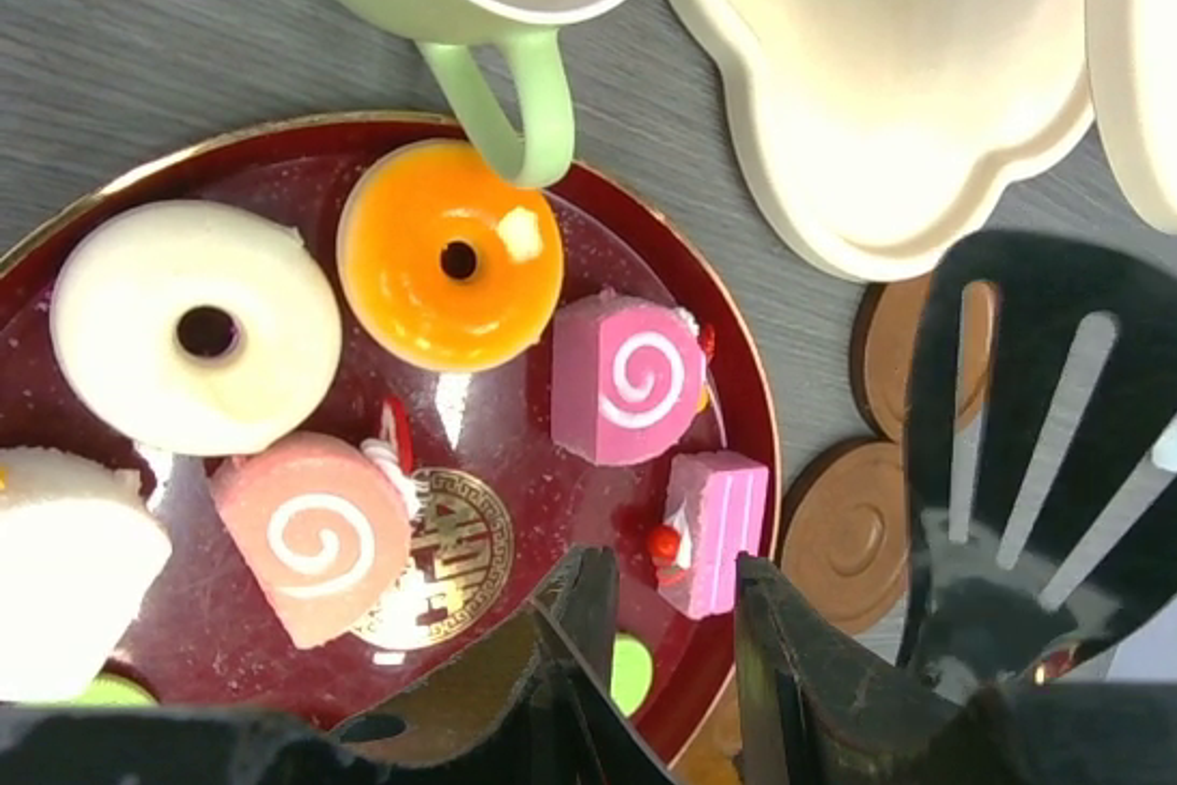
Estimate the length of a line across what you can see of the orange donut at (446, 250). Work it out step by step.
Physical span ≈ 6.9 cm
Edges: (351, 195), (545, 327)
Span in the image = √((545 − 351)² + (327 − 195)²) = 235 px
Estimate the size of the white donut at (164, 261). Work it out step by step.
Physical span ≈ 6.6 cm
Edges: (161, 446), (229, 208)
Span in the image = √((229 − 161)² + (446 − 208)²) = 248 px
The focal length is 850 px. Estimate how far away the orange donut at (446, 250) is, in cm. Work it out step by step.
Distance from the camera = focal length × physical span ÷ span in the image = 850 × 6.9 ÷ 235 = 25.0 cm
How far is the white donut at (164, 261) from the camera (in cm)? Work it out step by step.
Distance from the camera = focal length × physical span ÷ span in the image = 850 × 6.6 ÷ 248 = 22.6 cm
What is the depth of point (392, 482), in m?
0.262
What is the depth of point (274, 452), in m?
0.242
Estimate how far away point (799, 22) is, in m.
0.330
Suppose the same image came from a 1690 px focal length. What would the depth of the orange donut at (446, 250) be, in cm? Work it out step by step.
Distance from the camera = focal length × physical span ÷ span in the image = 1690 × 6.9 ÷ 235 = 49.6 cm
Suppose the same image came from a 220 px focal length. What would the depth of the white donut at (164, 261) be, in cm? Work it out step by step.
Distance from the camera = focal length × physical span ÷ span in the image = 220 × 6.6 ÷ 248 = 5.9 cm
